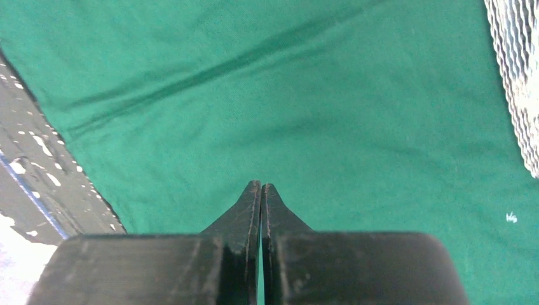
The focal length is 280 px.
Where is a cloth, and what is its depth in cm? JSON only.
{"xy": [332, 98], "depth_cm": 21.6}
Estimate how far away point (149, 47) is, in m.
0.209
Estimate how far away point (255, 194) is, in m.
0.119
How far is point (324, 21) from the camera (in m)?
0.197
